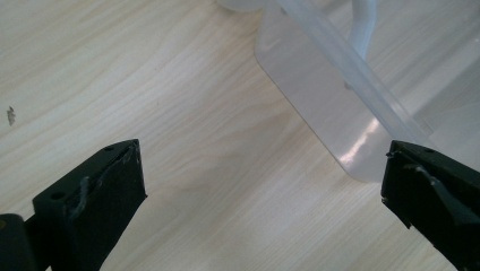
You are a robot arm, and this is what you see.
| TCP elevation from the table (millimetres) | 99 |
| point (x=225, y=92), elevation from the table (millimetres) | 0 |
